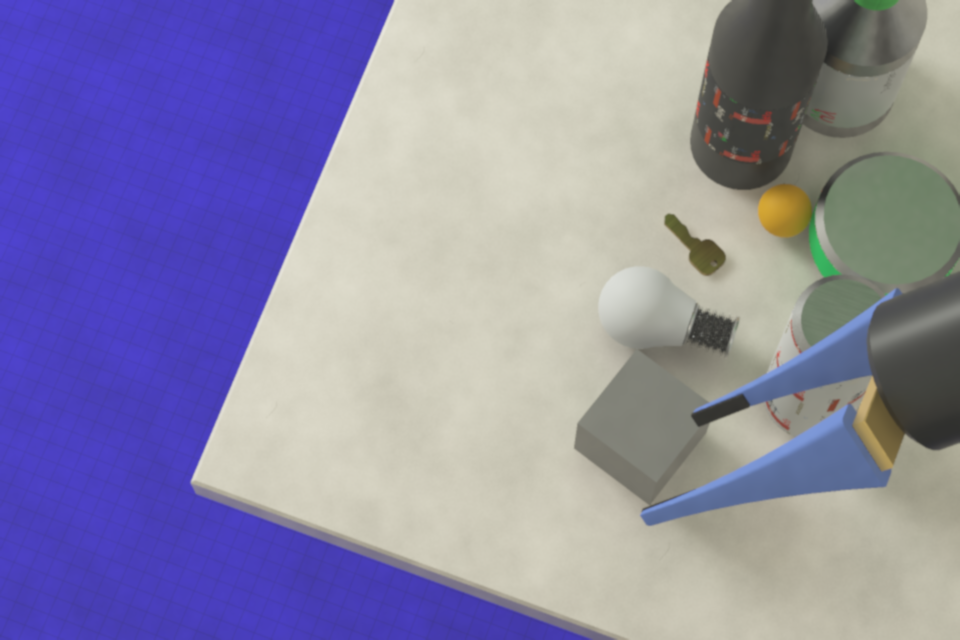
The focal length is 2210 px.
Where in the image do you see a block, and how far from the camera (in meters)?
(641, 427), 1.177 meters

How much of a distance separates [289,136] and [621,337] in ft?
3.435

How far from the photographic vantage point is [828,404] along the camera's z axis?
1.158 metres

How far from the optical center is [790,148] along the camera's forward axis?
124.4 cm

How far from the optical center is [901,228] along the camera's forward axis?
123.1 cm

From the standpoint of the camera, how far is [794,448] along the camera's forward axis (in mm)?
883

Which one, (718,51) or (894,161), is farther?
(894,161)

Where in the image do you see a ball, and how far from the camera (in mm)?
(785,210), 1240 mm

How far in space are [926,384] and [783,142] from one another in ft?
1.221

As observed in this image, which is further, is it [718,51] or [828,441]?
[718,51]

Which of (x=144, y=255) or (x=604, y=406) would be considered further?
(x=144, y=255)

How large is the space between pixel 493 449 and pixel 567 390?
0.054m

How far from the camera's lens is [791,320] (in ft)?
3.662

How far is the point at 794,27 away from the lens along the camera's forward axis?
3.634 ft

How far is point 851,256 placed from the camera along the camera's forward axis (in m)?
1.226

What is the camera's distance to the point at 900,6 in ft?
3.862

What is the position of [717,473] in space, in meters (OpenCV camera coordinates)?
(0.132, 0.085, 1.224)

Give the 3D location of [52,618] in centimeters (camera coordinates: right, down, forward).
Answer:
(-39.9, 27.8, 206.0)

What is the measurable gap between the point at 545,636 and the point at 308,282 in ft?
2.850
